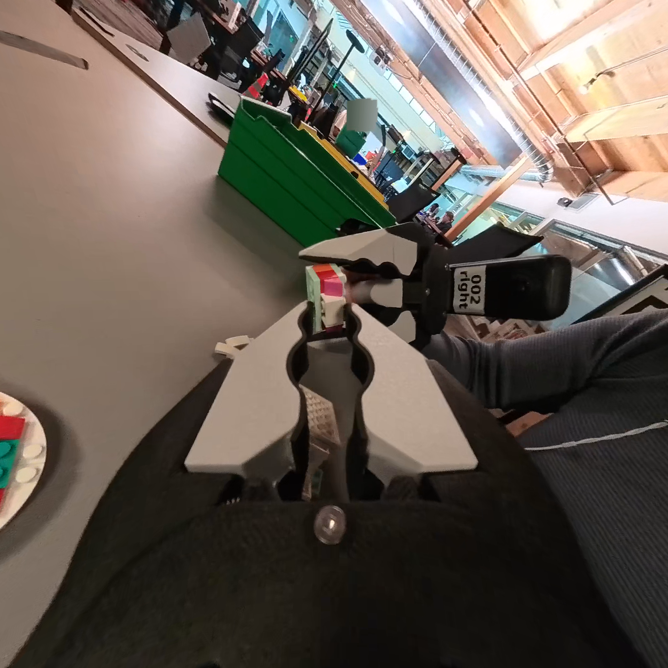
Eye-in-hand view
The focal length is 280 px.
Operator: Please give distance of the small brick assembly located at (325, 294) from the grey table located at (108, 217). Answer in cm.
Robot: approx. 20 centimetres
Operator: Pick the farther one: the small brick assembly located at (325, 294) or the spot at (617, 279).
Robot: the spot at (617, 279)
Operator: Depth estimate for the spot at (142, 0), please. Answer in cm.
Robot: approx. 438 centimetres
